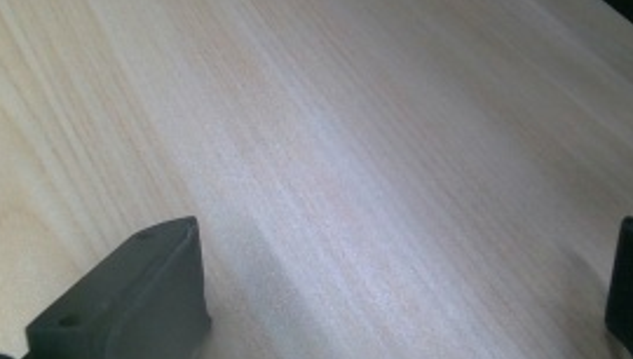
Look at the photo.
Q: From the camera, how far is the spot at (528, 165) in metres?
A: 0.116 meters
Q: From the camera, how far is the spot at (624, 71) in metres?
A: 0.128 meters
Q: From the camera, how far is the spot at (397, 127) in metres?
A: 0.125 meters
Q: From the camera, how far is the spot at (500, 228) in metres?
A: 0.108 meters
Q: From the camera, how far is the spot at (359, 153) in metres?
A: 0.122 meters
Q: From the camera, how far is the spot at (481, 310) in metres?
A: 0.099 meters
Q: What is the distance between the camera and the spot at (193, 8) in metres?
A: 0.155 meters
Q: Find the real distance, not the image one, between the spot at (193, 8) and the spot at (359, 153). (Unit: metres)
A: 0.071 meters
